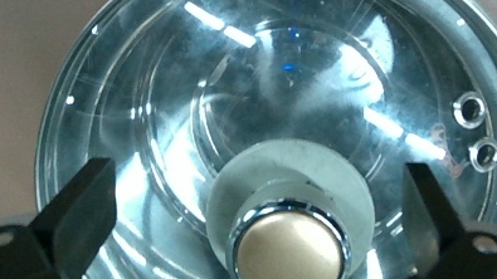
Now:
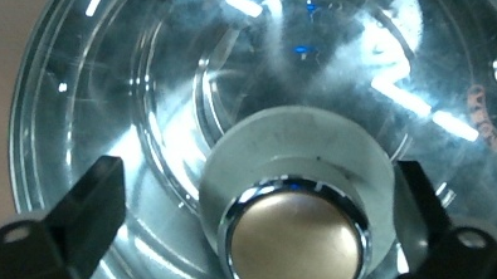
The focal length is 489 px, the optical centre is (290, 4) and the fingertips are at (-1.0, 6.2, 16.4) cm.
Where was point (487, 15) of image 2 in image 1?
[450, 58]
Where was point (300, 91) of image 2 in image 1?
[287, 114]
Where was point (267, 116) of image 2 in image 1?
[266, 146]
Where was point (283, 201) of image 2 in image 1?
[280, 220]
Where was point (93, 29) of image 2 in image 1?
[112, 61]
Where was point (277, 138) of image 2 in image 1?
[274, 166]
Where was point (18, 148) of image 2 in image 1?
[42, 167]
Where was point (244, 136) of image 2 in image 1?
[247, 163]
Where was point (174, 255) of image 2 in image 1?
[181, 270]
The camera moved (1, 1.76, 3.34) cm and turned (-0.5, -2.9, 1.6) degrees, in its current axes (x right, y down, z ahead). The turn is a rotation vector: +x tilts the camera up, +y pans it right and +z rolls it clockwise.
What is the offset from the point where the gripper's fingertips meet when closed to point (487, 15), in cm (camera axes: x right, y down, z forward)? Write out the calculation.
Same point in image 1: (450, 58)
Lens distortion: small
Corrected for the turn = (450, 58) rotated by (0.5, 2.9, -1.6) degrees = (479, 50)
Disparity in y = 50 - 15 = 35 px
Pixels from centre = 50 - 4 = 46 px
Depth = (focal length * move down - pixels from centre * move ahead) / disparity = (489 * 1.76 - 46 * 3.34) / 35 = (860.64 - 153.64) / 35 = 707 / 35 = 20.2 cm
Right of the camera = (x - centre x) * depth / focal length = (487 - 290) * 20.2 / 489 = 8.1 cm
Down from the camera = (y - centre y) * depth / focal length = (15 - 4) * 20.2 / 489 = 0.5 cm
From the fingertips = (right, down, depth) - fingertips = (8.1, 0.5, 20.2) - (-1.0, 6.2, 16.4) = (9.1, -5.7, 3.8) cm
Between the fingers? no
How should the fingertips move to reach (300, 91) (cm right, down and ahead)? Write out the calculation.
Same point in image 1: (287, 114)
Lens distortion: small
Corrected for the turn = (287, 114) rotated by (0.5, 2.9, -1.6) degrees = (315, 109)
Disparity in y = 109 - 91 = 18 px
Pixels from centre = 109 - 4 = 105 px
Depth = (focal length * move down - pixels from centre * move ahead) / disparity = (489 * 1.76 - 105 * 3.34) / 18 = (860.64 - 350.7) / 18 = 509.94 / 18 = 28.3 cm
Right of the camera = (x - centre x) * depth / focal length = (300 - 290) * 28.3 / 489 = 0.6 cm
Down from the camera = (y - centre y) * depth / focal length = (91 - 4) * 28.3 / 489 = 5.0 cm
From the fingertips = (right, down, depth) - fingertips = (0.6, 5.0, 28.3) - (-1.0, 6.2, 16.4) = (1.6, -1.2, 11.9) cm
Between the fingers? no
